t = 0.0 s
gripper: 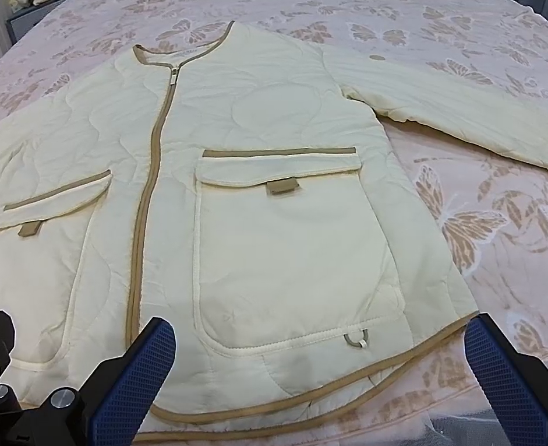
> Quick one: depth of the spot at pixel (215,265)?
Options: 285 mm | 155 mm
285 mm
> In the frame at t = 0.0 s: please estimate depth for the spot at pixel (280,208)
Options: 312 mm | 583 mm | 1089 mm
312 mm
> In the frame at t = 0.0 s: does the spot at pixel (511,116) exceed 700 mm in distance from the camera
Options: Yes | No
No
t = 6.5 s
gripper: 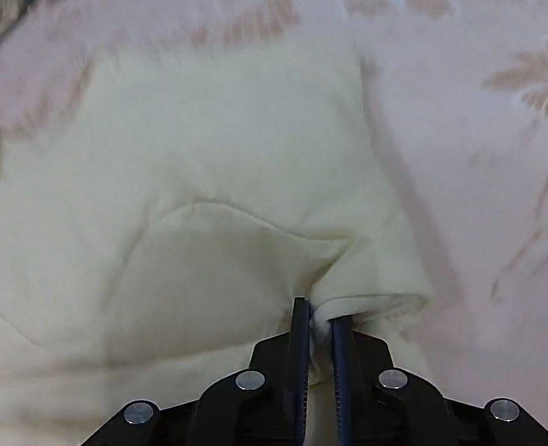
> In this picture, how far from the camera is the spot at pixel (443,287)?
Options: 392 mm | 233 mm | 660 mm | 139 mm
139 mm
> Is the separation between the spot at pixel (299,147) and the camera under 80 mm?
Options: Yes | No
No
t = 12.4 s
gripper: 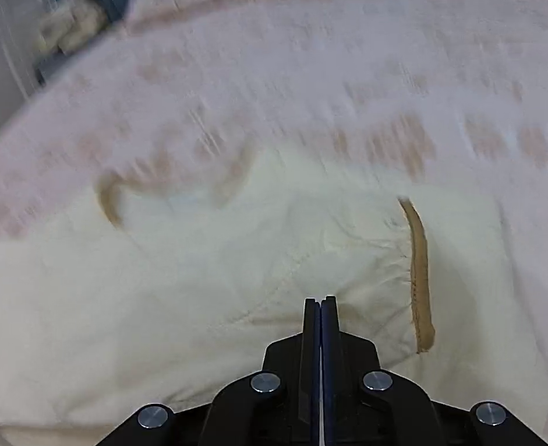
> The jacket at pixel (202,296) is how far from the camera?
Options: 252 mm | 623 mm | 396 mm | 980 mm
252 mm
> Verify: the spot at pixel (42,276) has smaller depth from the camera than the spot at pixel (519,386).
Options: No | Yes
No
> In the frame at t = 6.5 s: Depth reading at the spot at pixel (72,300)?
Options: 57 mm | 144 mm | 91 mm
144 mm
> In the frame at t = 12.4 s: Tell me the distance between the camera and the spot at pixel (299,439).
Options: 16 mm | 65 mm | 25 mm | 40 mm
65 mm
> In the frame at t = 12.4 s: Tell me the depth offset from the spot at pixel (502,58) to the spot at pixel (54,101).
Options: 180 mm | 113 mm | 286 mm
286 mm
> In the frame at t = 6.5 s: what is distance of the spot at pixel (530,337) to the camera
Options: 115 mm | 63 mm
115 mm
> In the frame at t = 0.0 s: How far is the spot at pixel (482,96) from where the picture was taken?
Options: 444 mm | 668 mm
444 mm
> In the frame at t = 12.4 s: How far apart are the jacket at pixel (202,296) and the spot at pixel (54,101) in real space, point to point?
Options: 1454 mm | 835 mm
835 mm
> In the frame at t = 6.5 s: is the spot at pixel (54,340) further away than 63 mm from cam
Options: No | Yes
Yes
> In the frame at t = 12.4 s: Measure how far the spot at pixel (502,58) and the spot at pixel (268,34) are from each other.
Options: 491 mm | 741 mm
491 mm
